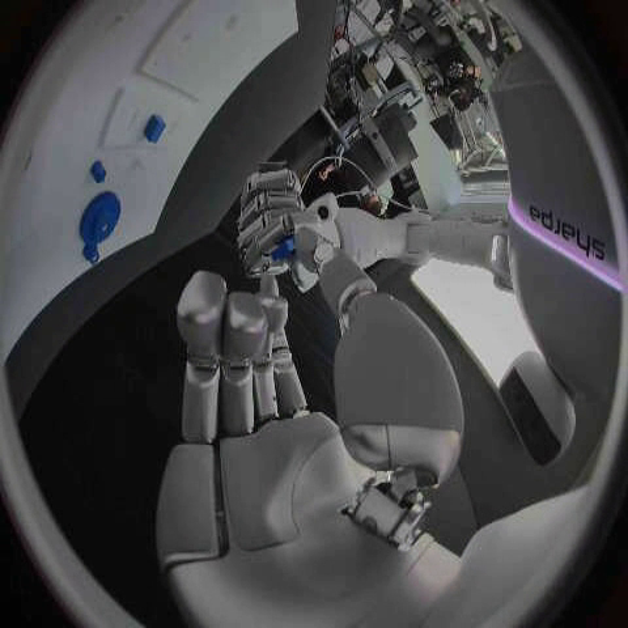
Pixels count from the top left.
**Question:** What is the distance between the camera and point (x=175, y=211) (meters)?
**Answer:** Somewhere near 0.302 meters.

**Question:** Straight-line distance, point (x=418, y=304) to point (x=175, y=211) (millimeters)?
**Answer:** ~2398 millimeters

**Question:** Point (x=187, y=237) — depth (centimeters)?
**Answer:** Point (x=187, y=237) sits about 47.5 centimeters away.

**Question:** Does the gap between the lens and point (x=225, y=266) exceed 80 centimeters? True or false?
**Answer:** True

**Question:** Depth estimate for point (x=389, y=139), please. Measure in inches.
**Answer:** The depth is 36.6 inches.

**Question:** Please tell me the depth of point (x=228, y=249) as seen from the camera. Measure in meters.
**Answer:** Around 1.330 meters.

